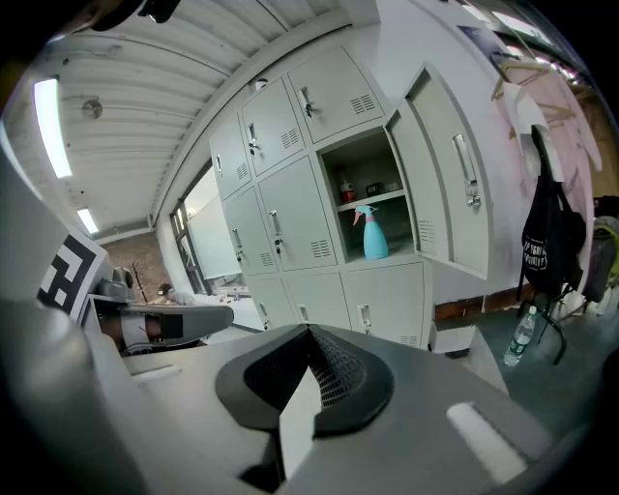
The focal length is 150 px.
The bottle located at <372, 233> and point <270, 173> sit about 468 millimeters from each other.
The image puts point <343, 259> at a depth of 517 millimeters.
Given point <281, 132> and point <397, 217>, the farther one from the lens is point <397, 217>.
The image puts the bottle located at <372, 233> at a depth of 473 millimeters.
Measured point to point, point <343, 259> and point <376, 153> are 549 millimeters apart.
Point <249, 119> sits 533 millimeters from the camera.
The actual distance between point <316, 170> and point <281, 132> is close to 231 millimeters.
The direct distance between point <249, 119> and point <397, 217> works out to 912 millimeters.
